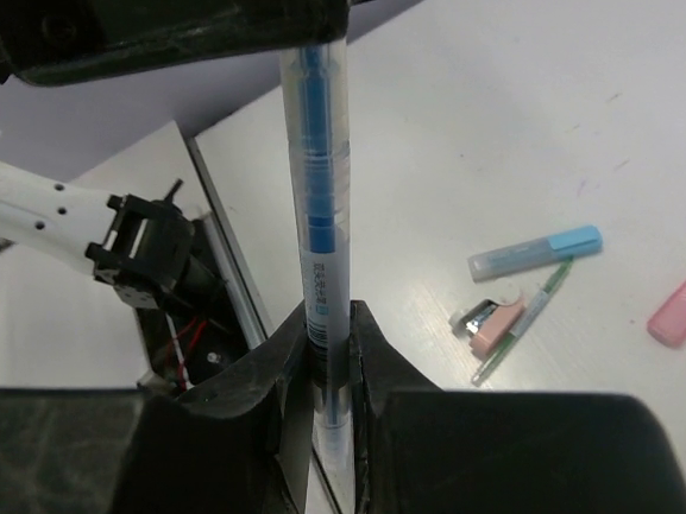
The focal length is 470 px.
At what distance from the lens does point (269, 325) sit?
1.577 ft

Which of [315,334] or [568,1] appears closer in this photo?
[315,334]

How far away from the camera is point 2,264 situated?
0.651m

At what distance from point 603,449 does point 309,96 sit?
0.063 meters

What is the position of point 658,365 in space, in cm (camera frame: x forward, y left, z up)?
(35.9, -24.7, -8.5)

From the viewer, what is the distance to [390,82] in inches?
23.05

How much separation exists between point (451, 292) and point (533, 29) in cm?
35.8

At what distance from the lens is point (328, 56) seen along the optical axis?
0.071m

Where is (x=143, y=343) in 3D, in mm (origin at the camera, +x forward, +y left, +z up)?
(521, 222, -96)

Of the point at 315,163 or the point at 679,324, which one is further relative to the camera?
the point at 679,324

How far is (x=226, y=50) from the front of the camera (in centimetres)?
6.6

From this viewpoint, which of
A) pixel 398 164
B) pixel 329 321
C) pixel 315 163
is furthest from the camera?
pixel 398 164

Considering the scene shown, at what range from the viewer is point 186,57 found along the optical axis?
0.231 feet

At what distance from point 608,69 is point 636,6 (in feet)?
0.338

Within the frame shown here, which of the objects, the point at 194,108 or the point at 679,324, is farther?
the point at 194,108

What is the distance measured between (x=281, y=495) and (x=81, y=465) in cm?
5.4

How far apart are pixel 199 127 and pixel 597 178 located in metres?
0.541

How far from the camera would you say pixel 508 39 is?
1.835 ft

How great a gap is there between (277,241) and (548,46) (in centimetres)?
39.0

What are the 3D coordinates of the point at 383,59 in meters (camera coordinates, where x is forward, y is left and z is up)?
(0.608, -0.053, 0.260)

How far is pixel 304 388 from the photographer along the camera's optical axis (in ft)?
0.354

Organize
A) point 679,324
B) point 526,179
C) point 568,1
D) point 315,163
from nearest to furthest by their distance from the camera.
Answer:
point 315,163
point 679,324
point 526,179
point 568,1

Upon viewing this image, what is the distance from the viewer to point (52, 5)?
0.080m
